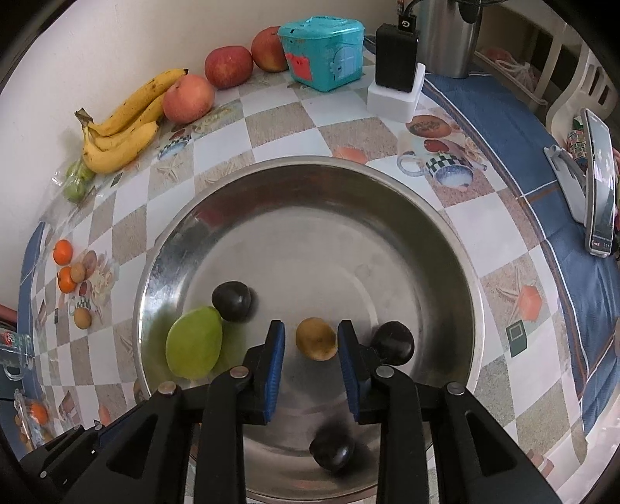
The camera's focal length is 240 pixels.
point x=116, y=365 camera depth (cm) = 17
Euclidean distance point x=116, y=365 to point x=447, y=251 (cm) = 30
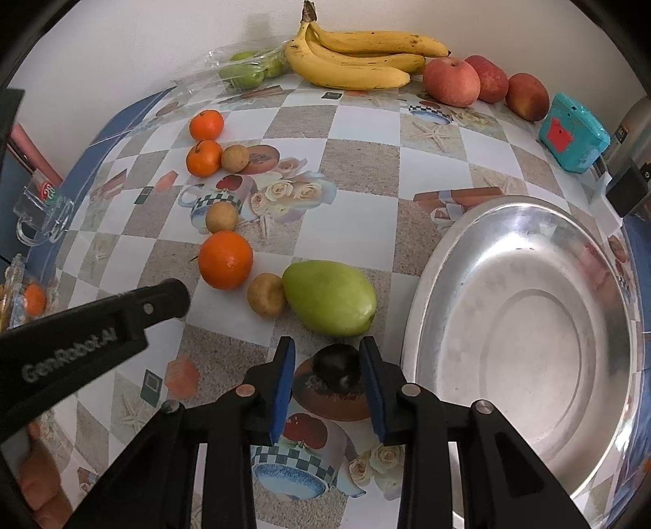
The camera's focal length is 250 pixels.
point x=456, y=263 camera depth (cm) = 13
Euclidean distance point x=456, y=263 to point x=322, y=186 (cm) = 11
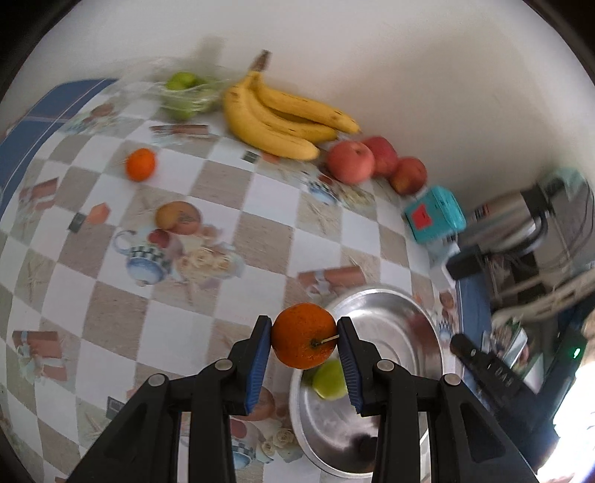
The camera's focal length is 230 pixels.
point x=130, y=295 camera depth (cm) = 17
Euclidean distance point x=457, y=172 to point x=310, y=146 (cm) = 38
